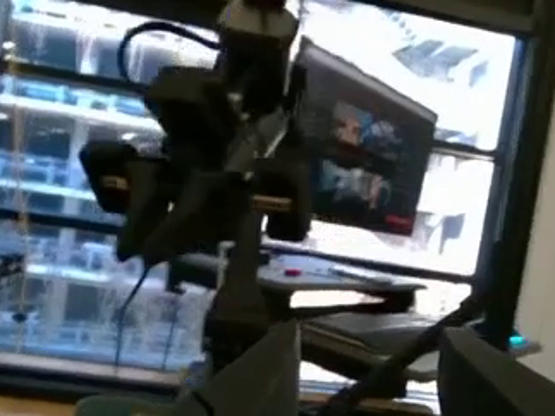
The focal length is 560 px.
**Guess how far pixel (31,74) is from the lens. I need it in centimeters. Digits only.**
335.2

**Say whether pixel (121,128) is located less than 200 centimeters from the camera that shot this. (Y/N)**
N.

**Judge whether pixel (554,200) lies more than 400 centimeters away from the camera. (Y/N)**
N.

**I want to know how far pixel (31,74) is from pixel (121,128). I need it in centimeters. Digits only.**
57.1

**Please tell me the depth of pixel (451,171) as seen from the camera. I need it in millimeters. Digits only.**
3547

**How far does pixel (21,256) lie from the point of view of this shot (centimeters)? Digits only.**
221.6

